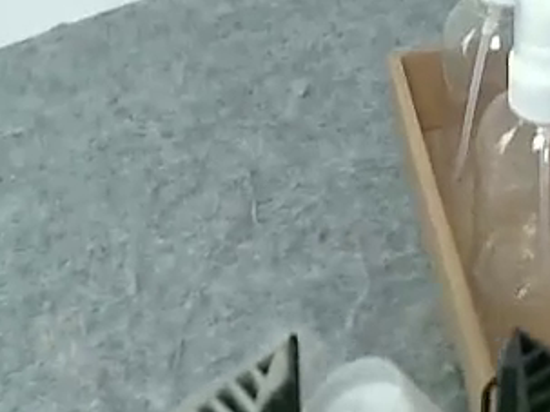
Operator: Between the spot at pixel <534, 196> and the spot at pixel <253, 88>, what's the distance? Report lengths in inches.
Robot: 7.3
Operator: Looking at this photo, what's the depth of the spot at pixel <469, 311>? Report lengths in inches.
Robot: 10.4
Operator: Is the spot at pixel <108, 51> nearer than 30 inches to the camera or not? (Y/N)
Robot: Y
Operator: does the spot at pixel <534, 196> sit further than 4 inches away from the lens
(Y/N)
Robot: Y
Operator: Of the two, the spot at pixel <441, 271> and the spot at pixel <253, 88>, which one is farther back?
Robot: spot at pixel <253, 88>
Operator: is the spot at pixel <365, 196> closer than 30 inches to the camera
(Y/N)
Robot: Y
